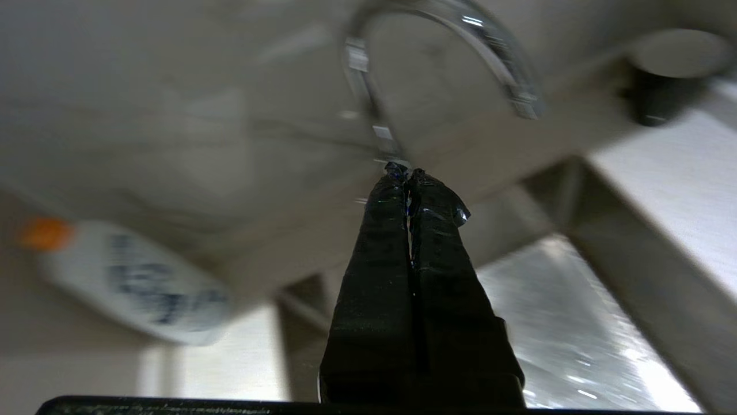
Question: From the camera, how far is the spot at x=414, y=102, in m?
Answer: Roughly 0.513 metres from the viewpoint.

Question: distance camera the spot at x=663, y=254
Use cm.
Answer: Around 45.3 centimetres.

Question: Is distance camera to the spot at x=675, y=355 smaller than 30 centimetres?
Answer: No

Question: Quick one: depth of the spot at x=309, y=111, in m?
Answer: I'd estimate 0.474 metres.

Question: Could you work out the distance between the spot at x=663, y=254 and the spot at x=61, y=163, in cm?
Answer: I'd say 72.1 centimetres.

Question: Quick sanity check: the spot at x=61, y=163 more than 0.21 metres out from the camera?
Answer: Yes

